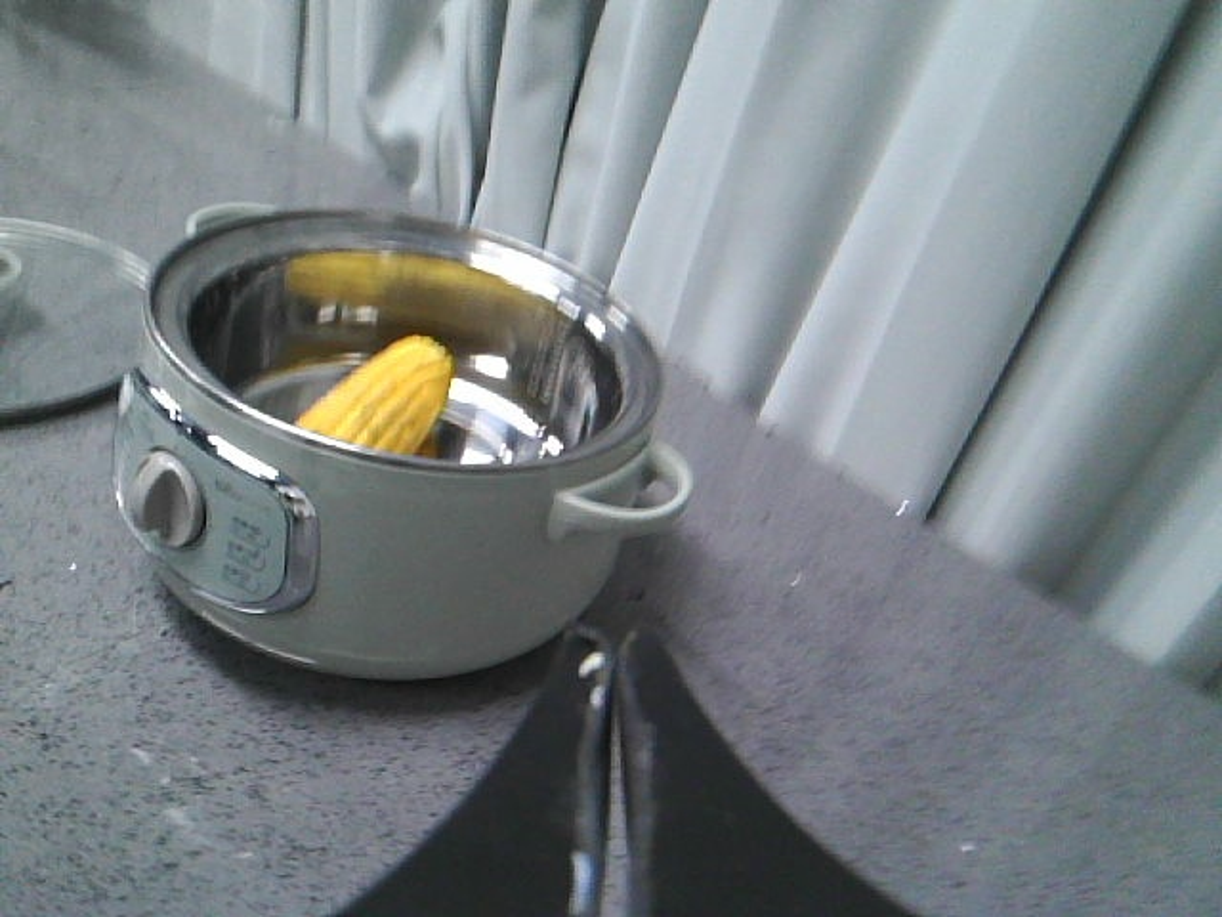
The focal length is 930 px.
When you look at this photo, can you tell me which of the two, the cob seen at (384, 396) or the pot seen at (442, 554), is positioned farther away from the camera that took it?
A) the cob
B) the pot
A

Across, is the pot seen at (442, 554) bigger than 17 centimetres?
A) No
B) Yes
B

